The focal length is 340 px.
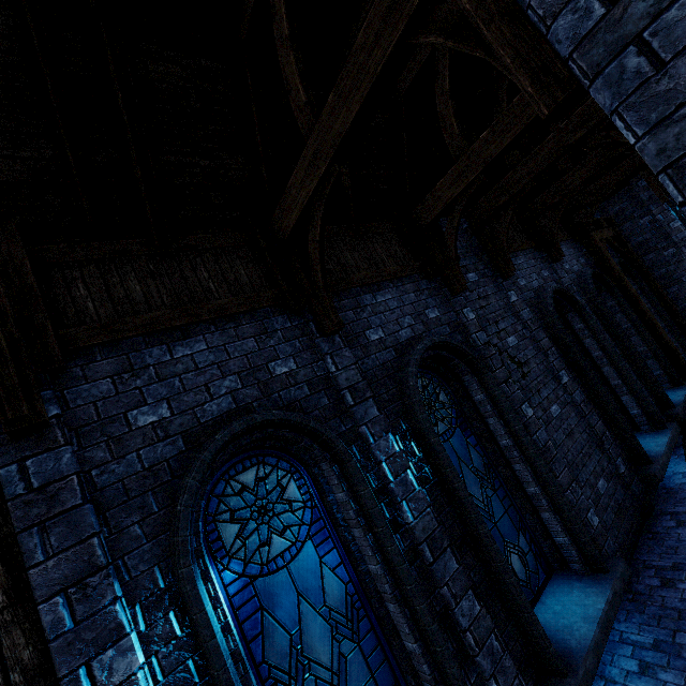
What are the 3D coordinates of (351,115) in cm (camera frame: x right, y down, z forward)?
(7, -207, 312)

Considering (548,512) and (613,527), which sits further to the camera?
(613,527)

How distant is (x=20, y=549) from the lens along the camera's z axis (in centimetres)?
239

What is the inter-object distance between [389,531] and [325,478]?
912 mm

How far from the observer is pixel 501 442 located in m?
5.48

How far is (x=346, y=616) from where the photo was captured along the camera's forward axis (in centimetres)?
362

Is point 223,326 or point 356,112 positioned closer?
point 356,112

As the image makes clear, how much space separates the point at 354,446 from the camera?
4.05 metres

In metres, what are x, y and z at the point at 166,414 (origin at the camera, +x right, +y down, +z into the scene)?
(-1.65, 0.67, 3.22)

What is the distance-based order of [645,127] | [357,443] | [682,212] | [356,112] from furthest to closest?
[682,212]
[357,443]
[356,112]
[645,127]

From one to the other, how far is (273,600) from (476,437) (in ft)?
12.6

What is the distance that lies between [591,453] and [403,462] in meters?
4.57

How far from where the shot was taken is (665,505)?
21.6 ft

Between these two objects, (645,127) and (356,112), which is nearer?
(645,127)

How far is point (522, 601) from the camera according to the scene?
4.00 m

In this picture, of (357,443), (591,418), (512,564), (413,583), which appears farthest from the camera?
(591,418)

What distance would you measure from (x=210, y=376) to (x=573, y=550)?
5704 millimetres

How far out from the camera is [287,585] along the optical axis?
11.4ft

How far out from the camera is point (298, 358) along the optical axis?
4.18 metres

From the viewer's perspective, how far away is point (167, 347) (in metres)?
3.47

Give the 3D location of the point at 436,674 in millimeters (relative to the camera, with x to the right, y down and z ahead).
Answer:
(923, 3266, 3377)

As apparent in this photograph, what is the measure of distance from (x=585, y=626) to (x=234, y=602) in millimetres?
4359

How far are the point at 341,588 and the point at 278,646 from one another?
2.59 feet
